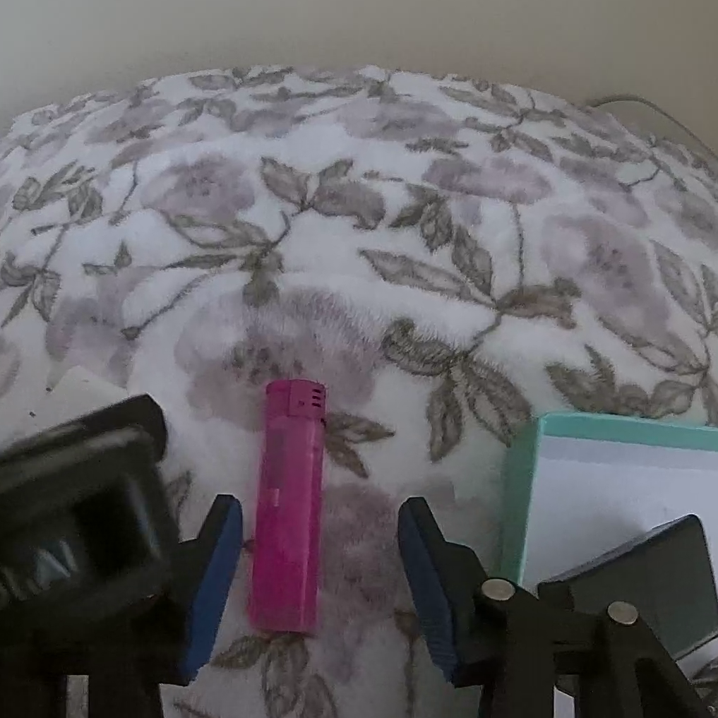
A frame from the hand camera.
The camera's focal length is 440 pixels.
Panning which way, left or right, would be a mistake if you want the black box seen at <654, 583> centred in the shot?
Left
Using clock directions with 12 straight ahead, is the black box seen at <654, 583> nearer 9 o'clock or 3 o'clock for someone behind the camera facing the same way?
3 o'clock
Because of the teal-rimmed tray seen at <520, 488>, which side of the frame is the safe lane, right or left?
Left
